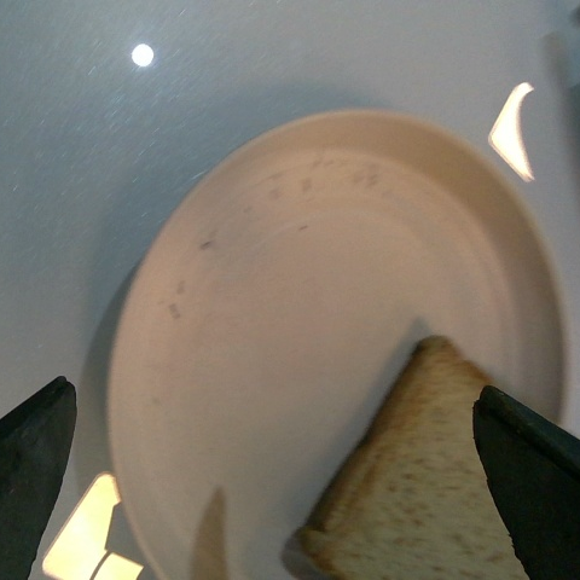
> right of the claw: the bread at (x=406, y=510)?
yes
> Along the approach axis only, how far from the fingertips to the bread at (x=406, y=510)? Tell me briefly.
The gripper's remaining advance to be level with the bread at (x=406, y=510) is 4.6cm.
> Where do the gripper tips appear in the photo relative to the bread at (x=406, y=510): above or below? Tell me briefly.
In the photo, the gripper tips are above the bread at (x=406, y=510).
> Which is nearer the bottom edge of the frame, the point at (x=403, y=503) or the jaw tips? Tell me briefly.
The point at (x=403, y=503) is closer to the bottom edge than the jaw tips.
